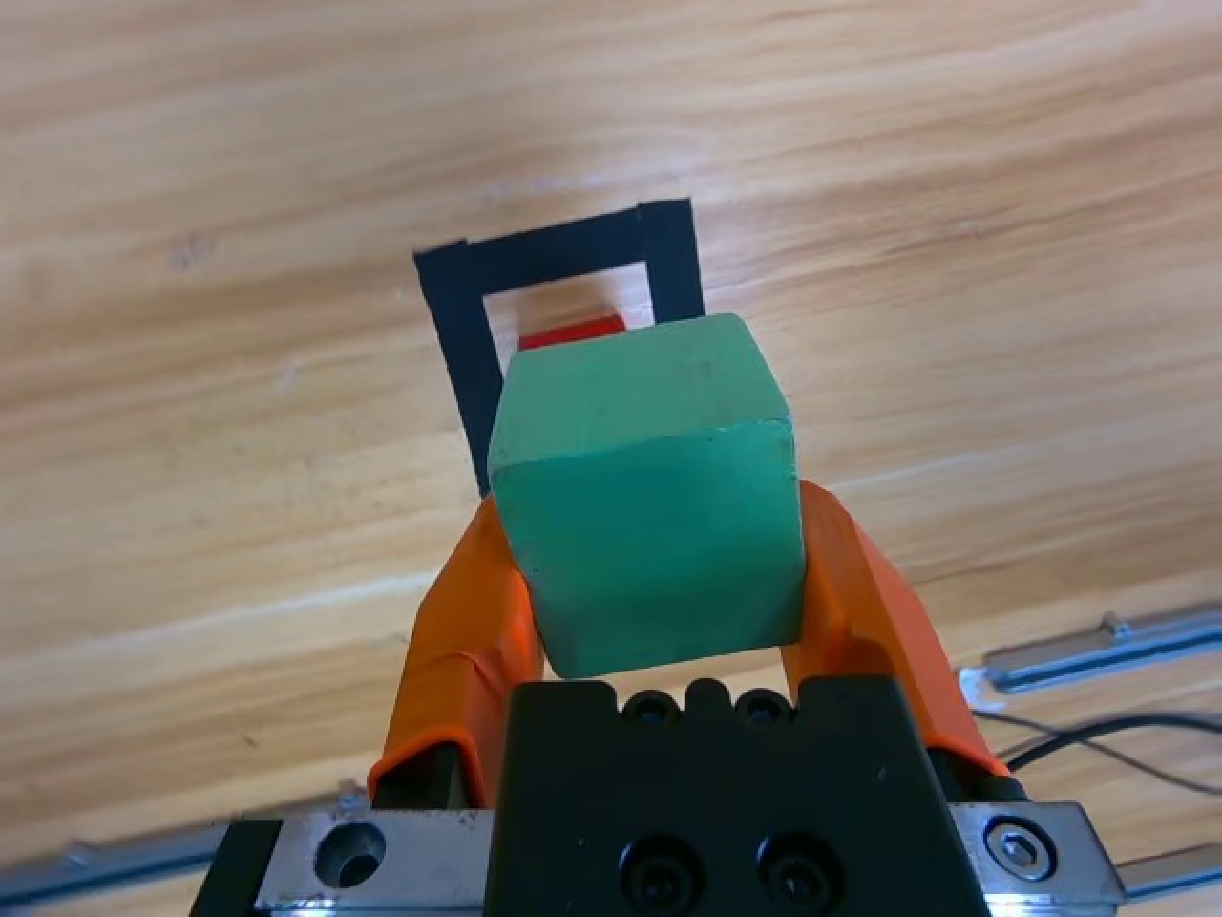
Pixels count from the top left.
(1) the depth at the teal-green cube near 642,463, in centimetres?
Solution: 10.5
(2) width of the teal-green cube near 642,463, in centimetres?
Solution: 4.2
